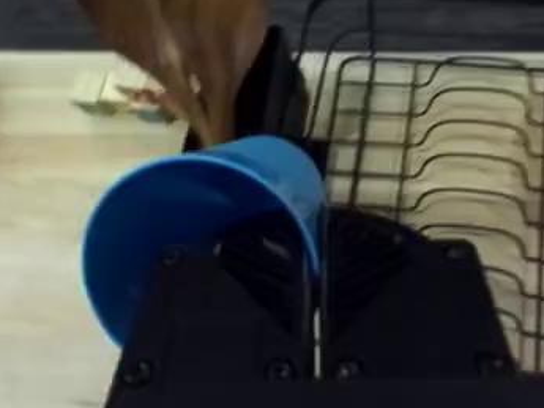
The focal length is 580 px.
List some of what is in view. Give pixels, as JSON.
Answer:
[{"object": "black wire rack", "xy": [489, 150]}, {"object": "blue cup", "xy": [147, 218]}]

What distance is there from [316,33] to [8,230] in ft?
3.851

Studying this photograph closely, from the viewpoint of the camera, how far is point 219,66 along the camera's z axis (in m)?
0.331

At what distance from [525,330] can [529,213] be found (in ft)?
0.299

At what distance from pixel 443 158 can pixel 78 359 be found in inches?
13.64

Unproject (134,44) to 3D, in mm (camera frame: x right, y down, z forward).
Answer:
(-86, -100, 361)

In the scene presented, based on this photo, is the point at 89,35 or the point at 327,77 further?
the point at 89,35

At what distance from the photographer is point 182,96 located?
1.220 feet

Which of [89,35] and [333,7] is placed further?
[89,35]

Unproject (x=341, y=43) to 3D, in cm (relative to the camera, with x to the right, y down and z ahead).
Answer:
(18.6, -43.1, 151.2)

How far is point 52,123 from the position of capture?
569 mm

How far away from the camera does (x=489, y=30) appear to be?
141.0 cm

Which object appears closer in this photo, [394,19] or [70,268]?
[70,268]

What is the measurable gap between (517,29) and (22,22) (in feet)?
4.836

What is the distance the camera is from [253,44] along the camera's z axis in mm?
319

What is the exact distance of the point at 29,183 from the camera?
55.5cm

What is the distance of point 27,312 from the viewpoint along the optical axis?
1.693ft

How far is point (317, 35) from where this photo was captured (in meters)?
1.547
